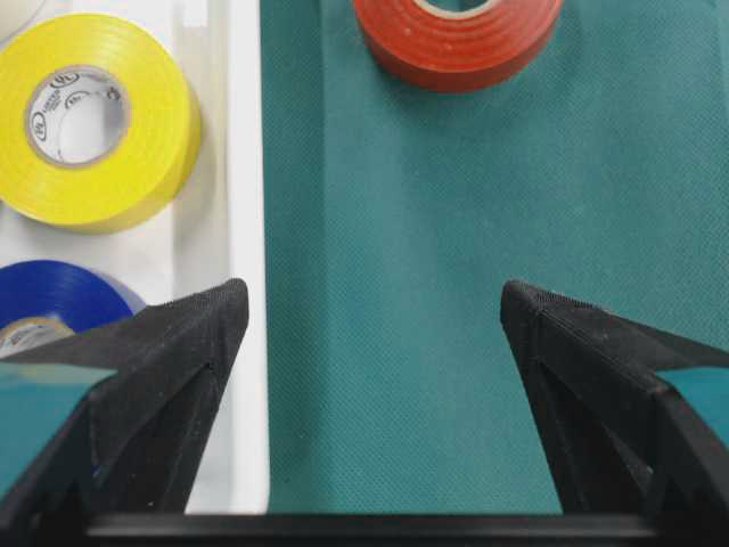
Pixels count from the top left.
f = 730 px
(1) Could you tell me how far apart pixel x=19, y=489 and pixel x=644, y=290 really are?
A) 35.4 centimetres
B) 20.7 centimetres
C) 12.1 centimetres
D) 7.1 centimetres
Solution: B
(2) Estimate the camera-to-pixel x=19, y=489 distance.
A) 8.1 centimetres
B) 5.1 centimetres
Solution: A
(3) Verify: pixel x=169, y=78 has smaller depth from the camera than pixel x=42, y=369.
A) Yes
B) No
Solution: B
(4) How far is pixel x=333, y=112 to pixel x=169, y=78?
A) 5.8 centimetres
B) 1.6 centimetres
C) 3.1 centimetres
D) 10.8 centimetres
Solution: A
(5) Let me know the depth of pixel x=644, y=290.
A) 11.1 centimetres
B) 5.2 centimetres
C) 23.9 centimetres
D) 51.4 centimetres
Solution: C
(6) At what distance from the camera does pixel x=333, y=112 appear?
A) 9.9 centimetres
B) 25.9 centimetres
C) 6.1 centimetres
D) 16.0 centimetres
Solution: B
